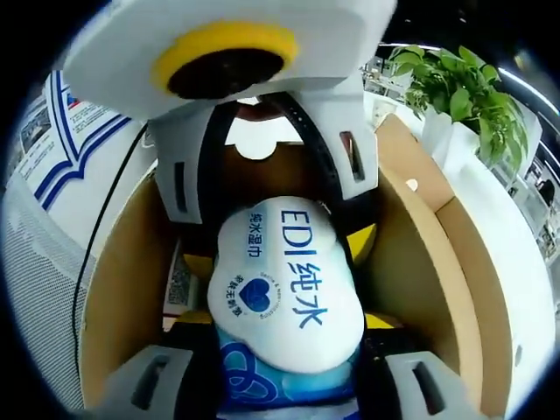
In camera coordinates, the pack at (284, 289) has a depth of 8 cm.
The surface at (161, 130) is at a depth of 6 cm.
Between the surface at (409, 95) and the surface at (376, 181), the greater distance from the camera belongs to the surface at (409, 95).
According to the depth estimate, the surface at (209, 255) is 10 cm from the camera.
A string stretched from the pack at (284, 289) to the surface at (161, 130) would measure 9 cm.
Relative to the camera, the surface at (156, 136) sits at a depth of 6 cm.
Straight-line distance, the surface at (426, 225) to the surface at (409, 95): 51 cm.
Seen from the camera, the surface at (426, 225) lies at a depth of 9 cm.
